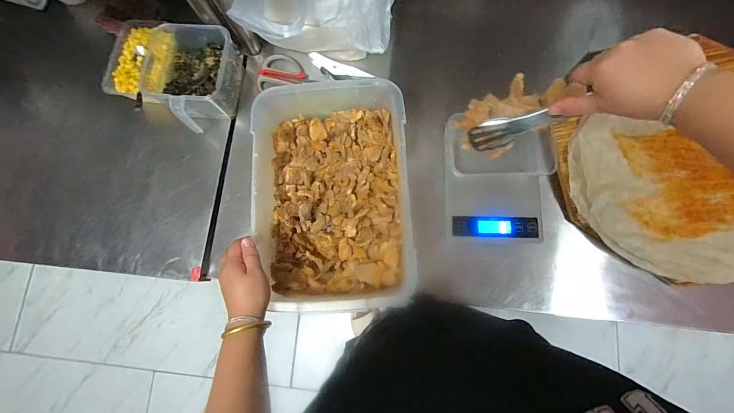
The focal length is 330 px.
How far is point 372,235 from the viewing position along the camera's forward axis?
585 mm

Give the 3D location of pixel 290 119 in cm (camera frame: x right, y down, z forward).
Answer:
(-15.4, -17.4, 66.9)

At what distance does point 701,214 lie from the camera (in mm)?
621

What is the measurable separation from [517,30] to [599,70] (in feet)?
1.861

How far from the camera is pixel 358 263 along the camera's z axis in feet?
1.839

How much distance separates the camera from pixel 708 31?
0.995 meters

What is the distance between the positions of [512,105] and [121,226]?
2.698ft

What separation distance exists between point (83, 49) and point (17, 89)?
0.393m

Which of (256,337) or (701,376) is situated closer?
(256,337)

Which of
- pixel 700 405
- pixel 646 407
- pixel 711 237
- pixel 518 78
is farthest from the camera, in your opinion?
pixel 711 237

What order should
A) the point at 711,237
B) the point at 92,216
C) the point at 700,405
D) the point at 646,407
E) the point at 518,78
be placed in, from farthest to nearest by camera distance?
the point at 92,216
the point at 711,237
the point at 700,405
the point at 518,78
the point at 646,407

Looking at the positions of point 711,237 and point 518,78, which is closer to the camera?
point 518,78

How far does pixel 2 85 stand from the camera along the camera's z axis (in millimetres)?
1031

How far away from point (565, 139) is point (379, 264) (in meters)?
0.440

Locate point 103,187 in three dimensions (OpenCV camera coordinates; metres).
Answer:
(-0.626, -0.044, 0.789)

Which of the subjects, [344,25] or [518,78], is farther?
[344,25]

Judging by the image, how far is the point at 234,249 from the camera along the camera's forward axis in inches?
20.29

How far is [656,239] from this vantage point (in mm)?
607

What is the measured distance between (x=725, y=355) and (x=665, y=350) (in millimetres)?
71

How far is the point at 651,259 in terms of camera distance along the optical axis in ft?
1.959

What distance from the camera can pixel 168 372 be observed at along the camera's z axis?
5.730ft

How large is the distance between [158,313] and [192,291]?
0.200 m

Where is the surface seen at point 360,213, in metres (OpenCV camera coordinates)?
(-0.012, 0.012, 0.609)
